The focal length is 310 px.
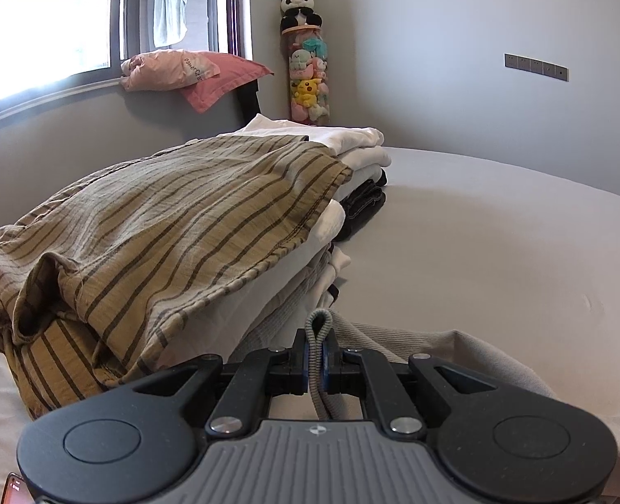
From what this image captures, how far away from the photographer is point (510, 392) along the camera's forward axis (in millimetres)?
62

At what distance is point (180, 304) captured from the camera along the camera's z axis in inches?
4.79

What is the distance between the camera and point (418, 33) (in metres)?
1.458

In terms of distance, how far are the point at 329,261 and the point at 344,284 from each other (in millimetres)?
49

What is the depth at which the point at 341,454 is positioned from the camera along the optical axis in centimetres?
5.0

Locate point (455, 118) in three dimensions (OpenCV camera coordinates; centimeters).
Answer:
(88.3, -82.4, 159.5)

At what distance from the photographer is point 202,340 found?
0.144 metres

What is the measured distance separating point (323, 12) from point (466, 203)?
6.261ft

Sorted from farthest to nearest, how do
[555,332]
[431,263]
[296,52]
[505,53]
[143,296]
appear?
[296,52] → [505,53] → [431,263] → [555,332] → [143,296]

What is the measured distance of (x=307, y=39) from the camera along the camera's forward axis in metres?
1.654

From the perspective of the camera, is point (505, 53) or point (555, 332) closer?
point (555, 332)

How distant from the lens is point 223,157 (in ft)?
0.851

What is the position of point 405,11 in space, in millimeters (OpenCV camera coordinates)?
(585, -1527, 1416)

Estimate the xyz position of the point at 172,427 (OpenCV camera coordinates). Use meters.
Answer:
(-0.031, 0.038, 0.055)

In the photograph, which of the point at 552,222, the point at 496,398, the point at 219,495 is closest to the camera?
the point at 219,495

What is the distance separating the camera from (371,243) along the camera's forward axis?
1.514ft

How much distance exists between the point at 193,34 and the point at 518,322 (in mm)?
2588

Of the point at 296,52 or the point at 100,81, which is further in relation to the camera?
the point at 296,52

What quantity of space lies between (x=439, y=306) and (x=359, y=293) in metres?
0.096

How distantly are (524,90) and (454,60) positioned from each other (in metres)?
0.462

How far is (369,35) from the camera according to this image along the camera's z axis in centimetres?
160.7

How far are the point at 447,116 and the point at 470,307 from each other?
171.8cm

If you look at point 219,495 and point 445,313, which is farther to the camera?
point 445,313
